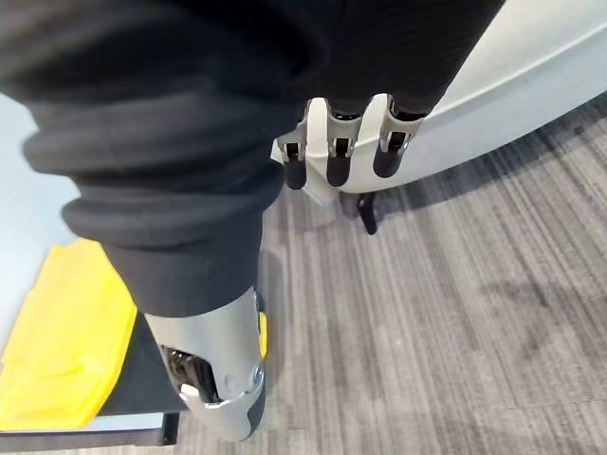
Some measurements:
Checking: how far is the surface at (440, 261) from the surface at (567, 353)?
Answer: About 236 millimetres.
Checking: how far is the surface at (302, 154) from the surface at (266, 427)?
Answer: About 647 millimetres.
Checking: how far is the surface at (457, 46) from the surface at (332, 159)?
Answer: About 101 millimetres.
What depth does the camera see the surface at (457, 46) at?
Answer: About 66 millimetres.
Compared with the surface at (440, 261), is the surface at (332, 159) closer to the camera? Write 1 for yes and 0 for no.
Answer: 1
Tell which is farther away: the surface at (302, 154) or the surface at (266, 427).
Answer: The surface at (266, 427).
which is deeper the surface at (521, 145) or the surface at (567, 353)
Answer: The surface at (521, 145).
